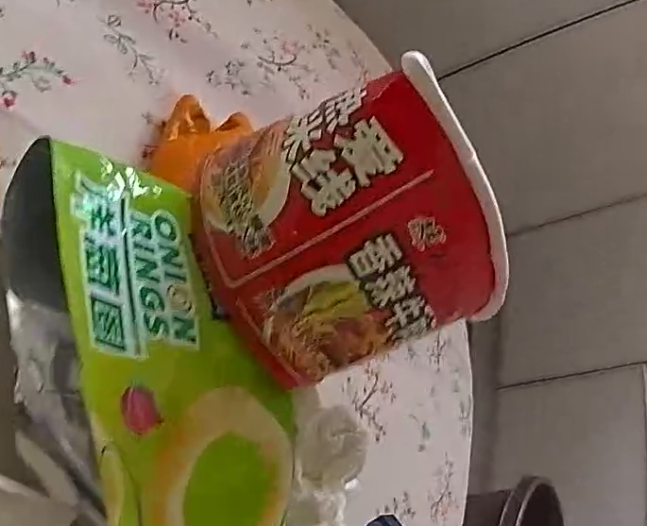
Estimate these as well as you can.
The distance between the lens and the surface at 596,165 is 108.1 cm.
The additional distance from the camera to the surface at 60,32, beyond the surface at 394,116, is 8.2 cm.
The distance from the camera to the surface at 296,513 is 22.6 cm.
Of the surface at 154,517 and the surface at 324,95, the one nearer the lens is the surface at 154,517.
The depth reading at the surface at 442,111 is 14.6 cm.
